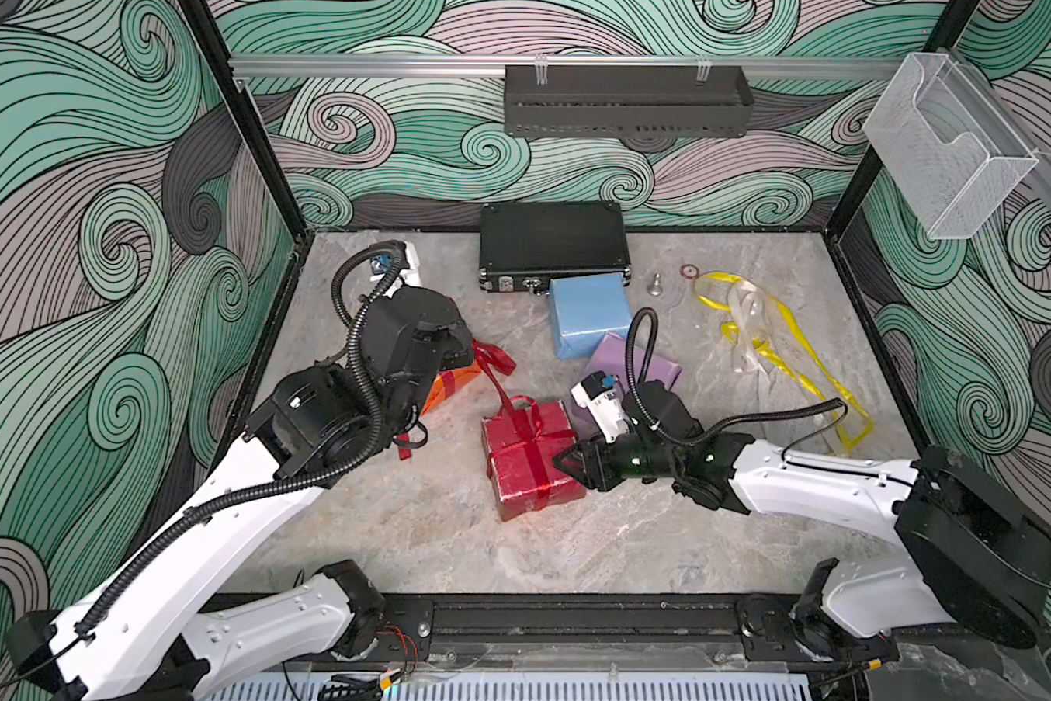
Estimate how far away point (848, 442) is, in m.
0.919
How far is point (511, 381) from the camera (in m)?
0.998
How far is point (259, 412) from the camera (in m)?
0.431
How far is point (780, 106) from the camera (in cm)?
105.6
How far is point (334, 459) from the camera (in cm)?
41.9
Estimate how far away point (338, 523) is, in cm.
84.2
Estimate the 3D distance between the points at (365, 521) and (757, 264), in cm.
88.3
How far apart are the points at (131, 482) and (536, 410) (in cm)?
57.1
